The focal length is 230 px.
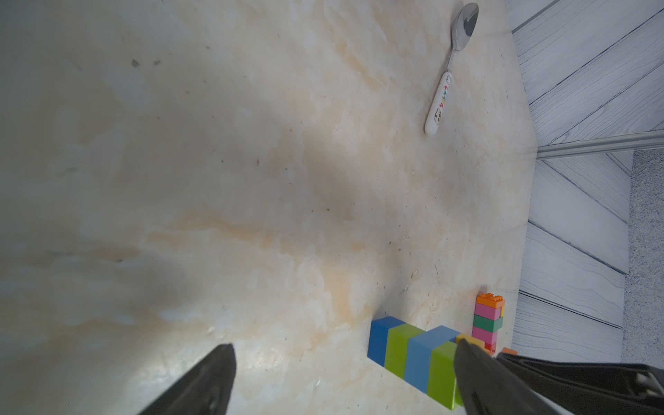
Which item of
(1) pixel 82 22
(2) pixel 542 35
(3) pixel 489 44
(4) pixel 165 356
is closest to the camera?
(1) pixel 82 22

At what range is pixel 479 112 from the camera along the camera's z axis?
368mm

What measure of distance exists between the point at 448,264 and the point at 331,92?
0.851 ft

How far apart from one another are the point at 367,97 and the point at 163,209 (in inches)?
6.32

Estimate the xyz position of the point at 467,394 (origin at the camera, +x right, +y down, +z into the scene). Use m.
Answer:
(0.045, 0.058, 0.082)

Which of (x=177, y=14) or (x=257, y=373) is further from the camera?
(x=257, y=373)

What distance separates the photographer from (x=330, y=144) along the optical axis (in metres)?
0.167

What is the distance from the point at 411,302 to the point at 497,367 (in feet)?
0.622

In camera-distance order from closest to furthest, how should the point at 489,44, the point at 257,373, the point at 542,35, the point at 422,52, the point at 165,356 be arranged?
1. the point at 165,356
2. the point at 257,373
3. the point at 422,52
4. the point at 489,44
5. the point at 542,35

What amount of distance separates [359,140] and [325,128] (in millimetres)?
35

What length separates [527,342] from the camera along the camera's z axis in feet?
2.201

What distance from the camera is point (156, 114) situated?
0.099 m

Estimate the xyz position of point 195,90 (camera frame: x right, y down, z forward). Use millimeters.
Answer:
(-67, -57, 109)

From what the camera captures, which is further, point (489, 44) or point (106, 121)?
point (489, 44)

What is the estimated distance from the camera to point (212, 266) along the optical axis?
118 millimetres

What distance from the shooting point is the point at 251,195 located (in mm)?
130

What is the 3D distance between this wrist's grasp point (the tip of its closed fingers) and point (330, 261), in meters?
0.081

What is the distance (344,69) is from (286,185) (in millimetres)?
96

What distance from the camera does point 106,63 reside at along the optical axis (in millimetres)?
88

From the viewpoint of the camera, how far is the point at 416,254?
25.8 cm

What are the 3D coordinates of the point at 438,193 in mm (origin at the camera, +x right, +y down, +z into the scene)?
(121, -31, 287)

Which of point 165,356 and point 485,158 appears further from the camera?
point 485,158

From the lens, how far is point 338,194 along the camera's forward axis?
0.175 meters

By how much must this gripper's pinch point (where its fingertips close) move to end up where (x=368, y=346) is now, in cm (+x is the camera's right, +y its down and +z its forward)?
(2.6, 5.6, 11.6)

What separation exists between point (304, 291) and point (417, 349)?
10.1 cm

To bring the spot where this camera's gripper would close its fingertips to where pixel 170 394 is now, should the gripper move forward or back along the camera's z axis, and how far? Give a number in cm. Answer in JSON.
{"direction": "back", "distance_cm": 2.8}

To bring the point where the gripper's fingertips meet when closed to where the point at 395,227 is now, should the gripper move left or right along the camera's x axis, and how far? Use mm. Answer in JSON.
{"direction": "right", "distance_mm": 54}
